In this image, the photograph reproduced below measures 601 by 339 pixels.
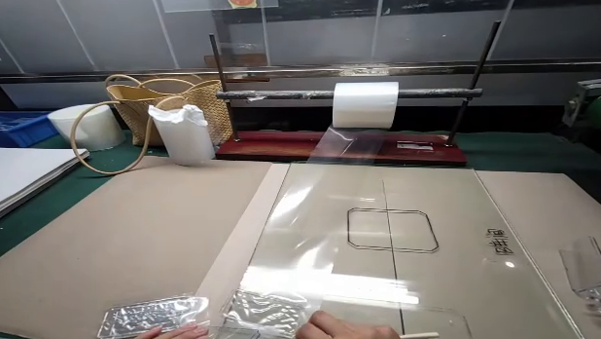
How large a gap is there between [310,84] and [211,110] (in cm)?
23.1

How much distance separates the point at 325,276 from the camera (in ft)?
1.198

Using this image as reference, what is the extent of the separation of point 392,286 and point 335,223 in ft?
0.465

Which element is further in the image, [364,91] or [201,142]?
[201,142]

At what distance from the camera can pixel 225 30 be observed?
0.675 meters

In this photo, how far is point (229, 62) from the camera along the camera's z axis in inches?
28.56

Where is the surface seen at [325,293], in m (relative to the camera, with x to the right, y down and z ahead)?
(0.029, 0.189, 0.340)

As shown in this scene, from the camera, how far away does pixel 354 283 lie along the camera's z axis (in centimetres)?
35.5

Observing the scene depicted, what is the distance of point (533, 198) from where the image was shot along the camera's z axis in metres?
0.528

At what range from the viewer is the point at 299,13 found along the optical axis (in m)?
0.634

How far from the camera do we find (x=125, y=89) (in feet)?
2.368

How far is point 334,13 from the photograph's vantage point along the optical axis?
632 mm

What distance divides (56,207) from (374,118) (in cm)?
61.6

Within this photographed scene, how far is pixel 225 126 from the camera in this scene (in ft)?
2.316

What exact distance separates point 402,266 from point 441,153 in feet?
1.212

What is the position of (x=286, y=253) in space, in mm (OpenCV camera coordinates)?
(-19, 149, 400)

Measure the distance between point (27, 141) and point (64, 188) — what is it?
1.214 ft

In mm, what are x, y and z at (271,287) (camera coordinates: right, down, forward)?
(-34, 184, 346)

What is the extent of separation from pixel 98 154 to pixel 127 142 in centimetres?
7.9
